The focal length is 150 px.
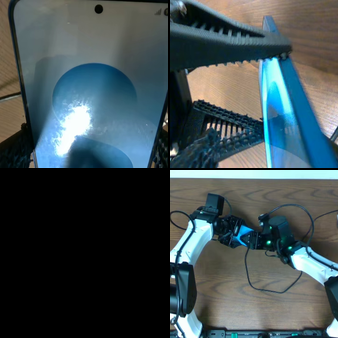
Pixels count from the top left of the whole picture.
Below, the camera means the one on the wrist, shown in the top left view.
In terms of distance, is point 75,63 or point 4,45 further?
point 4,45

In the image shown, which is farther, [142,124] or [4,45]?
[4,45]

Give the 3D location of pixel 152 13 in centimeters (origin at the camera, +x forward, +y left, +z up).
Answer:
(6.1, -2.9, 2.9)

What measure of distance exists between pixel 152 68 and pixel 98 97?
0.030m

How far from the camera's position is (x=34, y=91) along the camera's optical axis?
0.263 feet

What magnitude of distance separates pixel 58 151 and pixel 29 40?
6.6 cm

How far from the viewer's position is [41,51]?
0.072 meters

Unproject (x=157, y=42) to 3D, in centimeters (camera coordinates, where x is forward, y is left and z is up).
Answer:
(6.5, -3.3, 1.8)

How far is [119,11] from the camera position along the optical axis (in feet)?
0.205

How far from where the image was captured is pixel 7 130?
229mm

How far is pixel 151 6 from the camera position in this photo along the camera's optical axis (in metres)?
0.060

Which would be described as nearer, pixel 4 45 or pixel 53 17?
pixel 53 17

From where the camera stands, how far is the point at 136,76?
2.81 inches

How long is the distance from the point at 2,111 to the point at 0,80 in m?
0.055

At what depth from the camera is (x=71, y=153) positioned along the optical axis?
0.092 m

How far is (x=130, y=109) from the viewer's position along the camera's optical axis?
7.8 centimetres

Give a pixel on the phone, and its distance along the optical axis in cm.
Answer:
[97,70], 7.2 cm
